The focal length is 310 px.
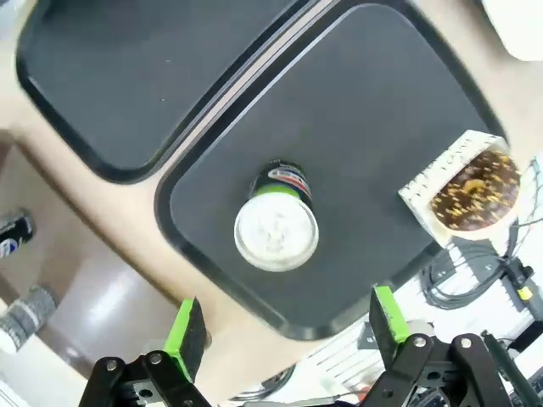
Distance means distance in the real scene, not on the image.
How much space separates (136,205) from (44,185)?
0.441 feet

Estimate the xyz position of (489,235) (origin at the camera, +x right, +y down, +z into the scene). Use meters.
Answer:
(0.185, 0.023, 0.214)

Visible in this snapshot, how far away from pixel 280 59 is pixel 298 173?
105 mm

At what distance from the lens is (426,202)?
247mm

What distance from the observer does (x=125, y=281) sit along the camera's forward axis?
0.342 metres

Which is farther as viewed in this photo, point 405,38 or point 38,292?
point 38,292

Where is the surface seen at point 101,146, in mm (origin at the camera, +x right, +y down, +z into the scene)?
(-180, -65, 287)

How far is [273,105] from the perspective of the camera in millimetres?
268

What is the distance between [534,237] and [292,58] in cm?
58.7

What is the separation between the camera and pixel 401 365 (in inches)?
2.96

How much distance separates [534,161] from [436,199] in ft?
1.246

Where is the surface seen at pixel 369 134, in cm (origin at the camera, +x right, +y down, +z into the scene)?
(9.2, -6.9, 27.3)

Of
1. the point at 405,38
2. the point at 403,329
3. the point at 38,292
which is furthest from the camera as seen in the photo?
the point at 38,292

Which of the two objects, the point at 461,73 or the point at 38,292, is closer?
the point at 461,73

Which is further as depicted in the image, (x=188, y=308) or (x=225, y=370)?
(x=225, y=370)

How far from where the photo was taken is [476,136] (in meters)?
0.247

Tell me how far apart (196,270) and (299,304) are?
0.123m

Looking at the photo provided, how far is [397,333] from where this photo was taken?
0.301ft

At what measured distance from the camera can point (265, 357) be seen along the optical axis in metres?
0.373

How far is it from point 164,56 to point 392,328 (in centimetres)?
28.4

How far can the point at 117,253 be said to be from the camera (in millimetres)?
329

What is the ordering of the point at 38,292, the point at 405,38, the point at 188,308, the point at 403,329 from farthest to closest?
the point at 38,292 > the point at 405,38 > the point at 188,308 > the point at 403,329

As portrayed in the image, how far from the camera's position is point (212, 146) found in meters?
0.283
